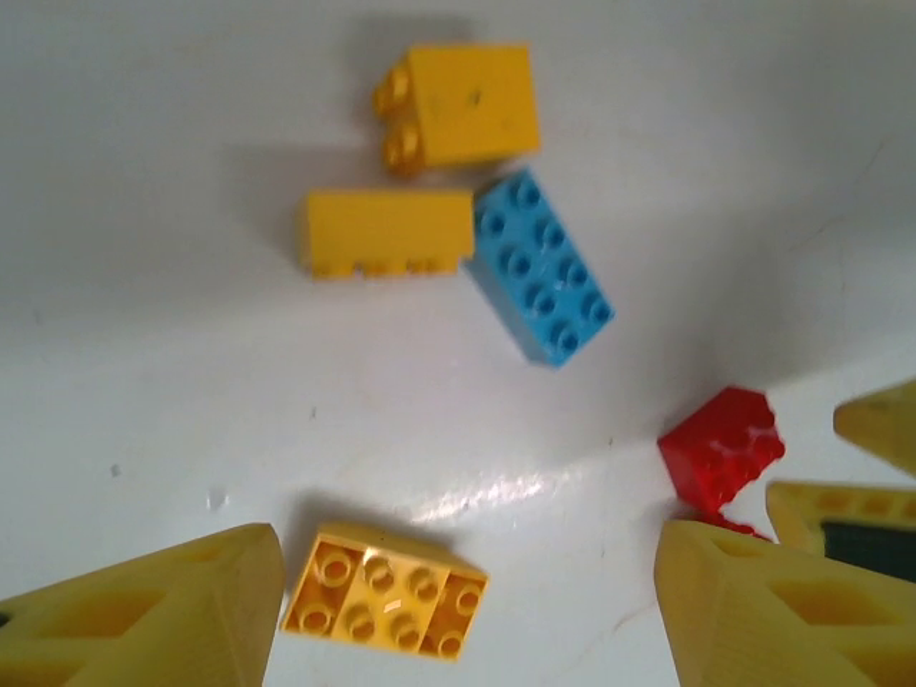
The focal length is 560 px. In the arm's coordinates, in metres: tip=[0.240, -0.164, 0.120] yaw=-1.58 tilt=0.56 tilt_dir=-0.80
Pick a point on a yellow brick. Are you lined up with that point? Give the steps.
Yellow brick: pixel (384, 593)
Where the gripper would land: (340, 431)
Gap right in the picture ≈ 0.007 m
Gap up in the picture ≈ -0.048 m
Picture right, in the arm's axes = (cos(yaw), sin(yaw)) = (cos(-1.58), sin(-1.58)) = (-0.009, -1.000)
Picture up, in the arm's axes = (-sin(yaw), cos(yaw)) = (1.000, -0.009)
Move = gap right × picture right + gap up × picture up = 0.007 × (-0.009, -1.000) + (-0.048) × (1.000, -0.009) = (-0.048, -0.007) m
Target = tip + move = (0.240, -0.164) + (-0.048, -0.007) = (0.192, -0.171) m
Distance to move = √((-0.048)² + (-0.007)²) = 0.049 m
Lined up (within 0.02 m)? 0.049 ≥ 0.02, so no
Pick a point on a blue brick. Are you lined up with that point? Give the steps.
Blue brick: pixel (543, 286)
Where the gripper would land: (340, 431)
Gap right in the picture ≈ 0.066 m
Gap up in the picture ≈ 0.047 m
Picture right, in the arm's axes = (cos(yaw), sin(yaw)) = (cos(-1.58), sin(-1.58)) = (-0.009, -1.000)
Picture up, in the arm's axes = (-sin(yaw), cos(yaw)) = (1.000, -0.009)
Move = gap right × picture right + gap up × picture up = 0.066 × (-0.009, -1.000) + 0.047 × (1.000, -0.009) = (0.046, -0.066) m
Target = tip + move = (0.240, -0.164) + (0.046, -0.066) = (0.286, -0.230) m
Distance to move = √(0.046² + (-0.066)²) = 0.080 m
Lined up (within 0.02 m)? 0.080 ≥ 0.02, so no
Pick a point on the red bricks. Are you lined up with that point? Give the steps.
Red bricks: pixel (719, 448)
Where the gripper would land: (340, 431)
Gap right in the picture ≈ 0.150 m
Gap up in the picture ≈ -0.020 m
Picture right, in the arm's axes = (cos(yaw), sin(yaw)) = (cos(-1.58), sin(-1.58)) = (-0.009, -1.000)
Picture up, in the arm's axes = (-sin(yaw), cos(yaw)) = (1.000, -0.009)
Move = gap right × picture right + gap up × picture up = 0.150 × (-0.009, -1.000) + (-0.020) × (1.000, -0.009) = (-0.021, -0.150) m
Target = tip + move = (0.240, -0.164) + (-0.021, -0.150) = (0.219, -0.314) m
Distance to move = √((-0.021)² + (-0.150)²) = 0.151 m
Lined up (within 0.02 m)? 0.151 ≥ 0.02, so no
